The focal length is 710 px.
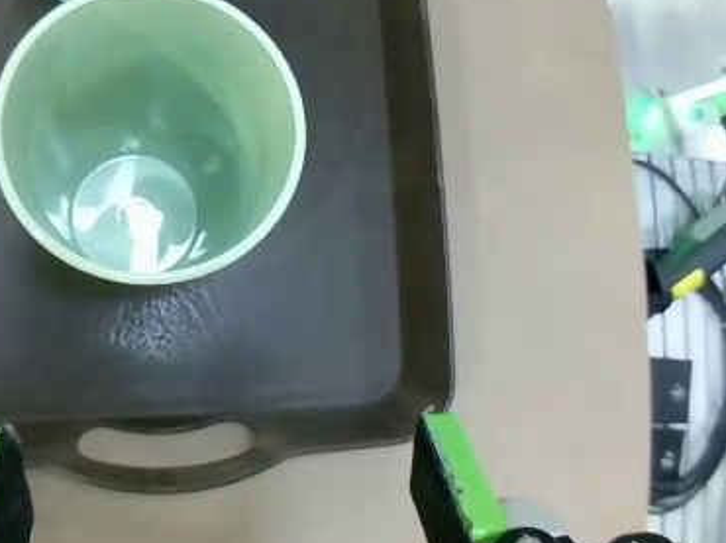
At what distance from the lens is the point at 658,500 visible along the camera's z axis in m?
0.594

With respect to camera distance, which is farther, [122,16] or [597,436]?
[597,436]

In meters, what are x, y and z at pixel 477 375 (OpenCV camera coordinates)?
(0.065, 0.058, 0.396)

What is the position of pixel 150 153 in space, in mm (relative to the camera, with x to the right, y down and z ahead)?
(-103, -57, 331)

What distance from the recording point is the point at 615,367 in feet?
1.413

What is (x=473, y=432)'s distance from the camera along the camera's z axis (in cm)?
39.3

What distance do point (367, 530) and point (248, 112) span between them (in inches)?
9.37

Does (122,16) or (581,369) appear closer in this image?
(122,16)

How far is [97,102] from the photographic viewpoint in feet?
0.837

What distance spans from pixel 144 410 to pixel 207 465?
44mm

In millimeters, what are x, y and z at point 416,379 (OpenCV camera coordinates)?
(29, 56, 369)

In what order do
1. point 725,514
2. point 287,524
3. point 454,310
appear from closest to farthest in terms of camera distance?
point 287,524
point 454,310
point 725,514

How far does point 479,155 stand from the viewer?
0.410 metres

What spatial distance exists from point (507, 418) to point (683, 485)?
32.8 cm

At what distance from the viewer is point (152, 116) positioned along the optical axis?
285 millimetres

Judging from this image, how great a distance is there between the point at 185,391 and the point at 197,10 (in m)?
0.198

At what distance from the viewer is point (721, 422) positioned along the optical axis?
2.104 feet

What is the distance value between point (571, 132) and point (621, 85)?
61 millimetres

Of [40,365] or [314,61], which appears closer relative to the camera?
[40,365]

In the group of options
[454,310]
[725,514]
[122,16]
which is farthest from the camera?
[725,514]

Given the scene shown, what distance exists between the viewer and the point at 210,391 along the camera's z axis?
340 millimetres

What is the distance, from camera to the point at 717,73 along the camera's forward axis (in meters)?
0.573

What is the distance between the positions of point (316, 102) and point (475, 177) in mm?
103
